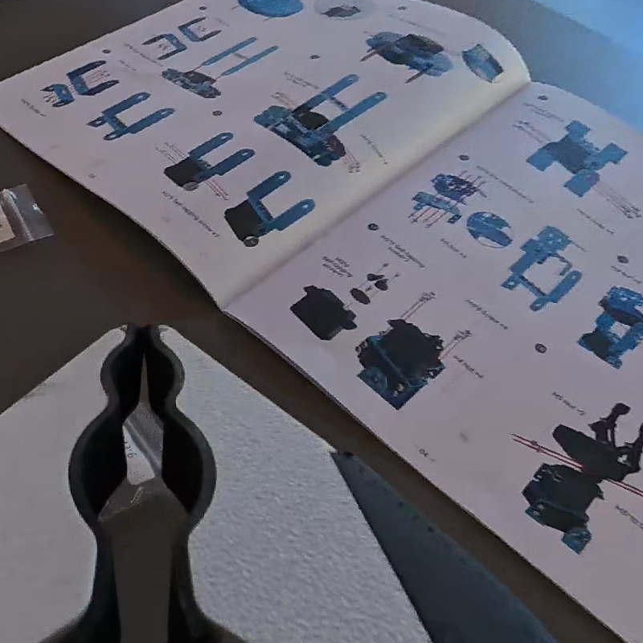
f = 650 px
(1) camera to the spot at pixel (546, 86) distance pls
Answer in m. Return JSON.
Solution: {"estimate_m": 0.473}
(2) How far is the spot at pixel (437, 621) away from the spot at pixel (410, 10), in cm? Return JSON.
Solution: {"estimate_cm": 46.8}
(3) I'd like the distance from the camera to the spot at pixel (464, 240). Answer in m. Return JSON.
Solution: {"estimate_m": 0.362}
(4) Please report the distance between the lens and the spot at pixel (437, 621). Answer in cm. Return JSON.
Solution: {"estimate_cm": 7.4}
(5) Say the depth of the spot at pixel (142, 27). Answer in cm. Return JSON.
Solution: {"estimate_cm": 42.5}
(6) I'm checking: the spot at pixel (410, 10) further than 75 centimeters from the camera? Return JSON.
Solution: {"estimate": false}
